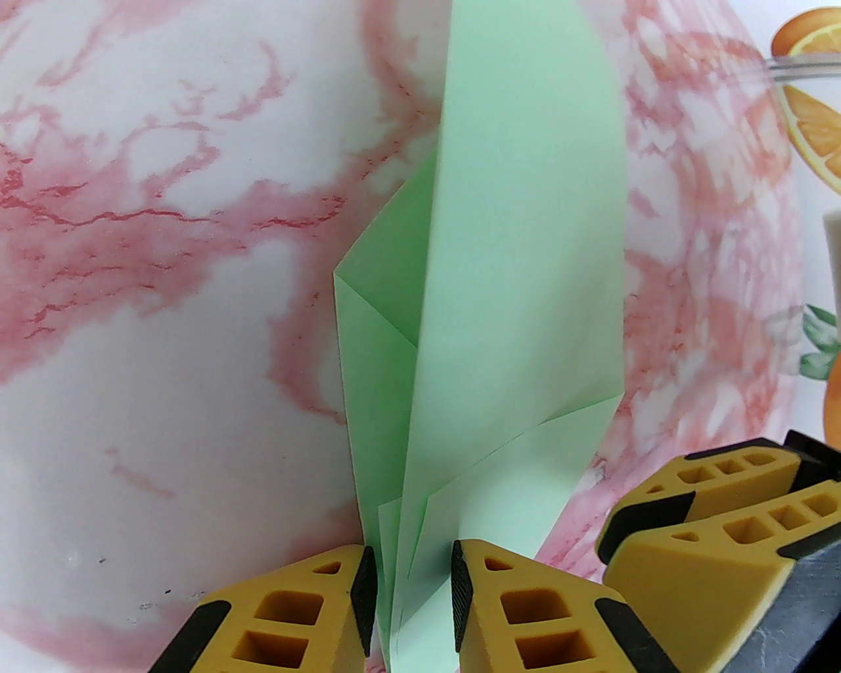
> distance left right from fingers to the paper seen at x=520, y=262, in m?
0.034 m right.
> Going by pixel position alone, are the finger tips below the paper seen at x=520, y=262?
Yes.
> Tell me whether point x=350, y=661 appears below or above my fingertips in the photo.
Below.
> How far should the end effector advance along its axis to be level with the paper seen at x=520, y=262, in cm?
3.8 cm.
